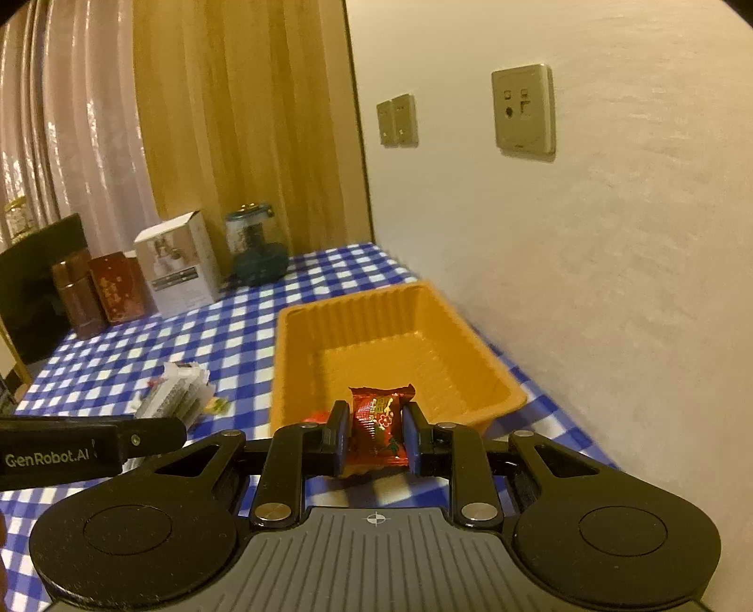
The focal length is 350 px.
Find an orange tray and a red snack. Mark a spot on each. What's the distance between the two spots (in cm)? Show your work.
Orange tray: at (390, 336), depth ≈ 49.1 cm
Red snack: at (377, 426), depth ≈ 13.2 cm
Gap across the image ≈ 3.2 cm
Depth gap = 49.1 − 13.2 = 35.9 cm
Distance = √(gap across the image² + depth gap²) = √(3.2² + 35.9²) = 36.0 cm
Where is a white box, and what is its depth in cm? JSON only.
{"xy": [173, 251], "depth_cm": 60.6}
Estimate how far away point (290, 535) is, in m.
0.05
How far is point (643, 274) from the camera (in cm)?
20.2
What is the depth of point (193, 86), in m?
0.57
